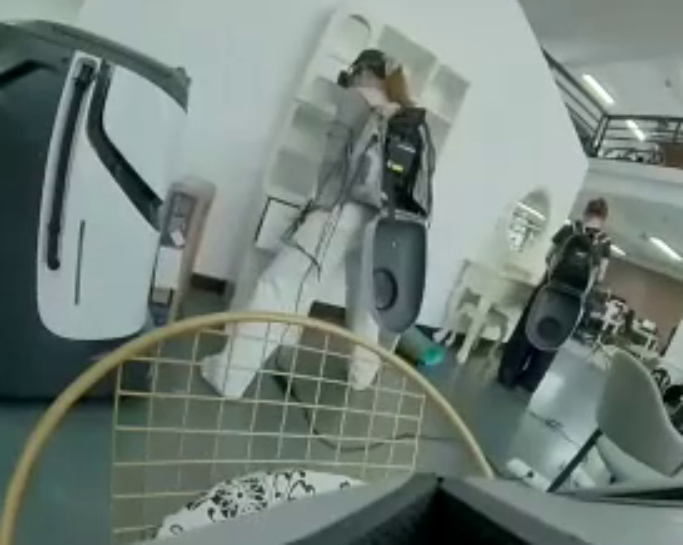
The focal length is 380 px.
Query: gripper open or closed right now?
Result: Can't tell, no clear fingers or jaws are visible in this view.
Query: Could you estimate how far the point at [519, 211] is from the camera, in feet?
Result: Looking through the camera, the point at [519, 211] is about 9.2ft away.
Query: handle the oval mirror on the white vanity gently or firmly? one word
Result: Gently
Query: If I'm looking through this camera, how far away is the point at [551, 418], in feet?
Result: The point at [551, 418] has a depth from the camera of 7.0ft.
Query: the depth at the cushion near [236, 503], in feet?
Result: The range from the camera to the cushion near [236, 503] is 1.3ft.
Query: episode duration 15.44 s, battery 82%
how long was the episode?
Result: The episode lasted 15.44 s.
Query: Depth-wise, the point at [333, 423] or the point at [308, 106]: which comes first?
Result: Between the point at [333, 423] and the point at [308, 106], the one that comes first in depth is the point at [333, 423].
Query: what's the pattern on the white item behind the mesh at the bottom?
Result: Black floral swirls
